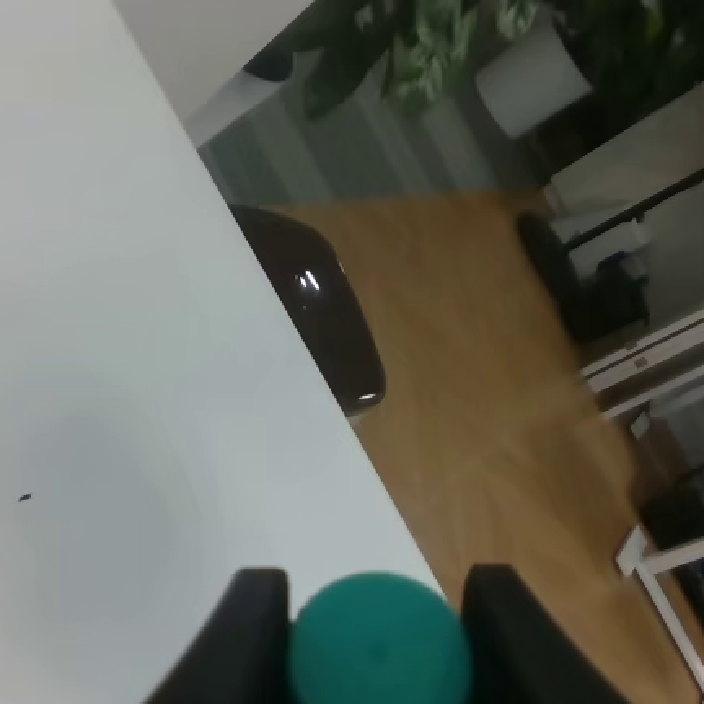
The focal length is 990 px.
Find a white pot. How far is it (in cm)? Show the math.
Pixel: (535, 80)
Endpoints: (509, 47), (552, 115)
Apparent size = √((552 - 509)² + (115 - 47)²) = 80 px
Real size ≈ 30.5 cm
Depth = focal length · real size / apparent size = 990 · 30.5 / 80 = 377.4 cm
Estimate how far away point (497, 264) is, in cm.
313.1
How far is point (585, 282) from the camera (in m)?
3.836
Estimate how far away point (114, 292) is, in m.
0.493
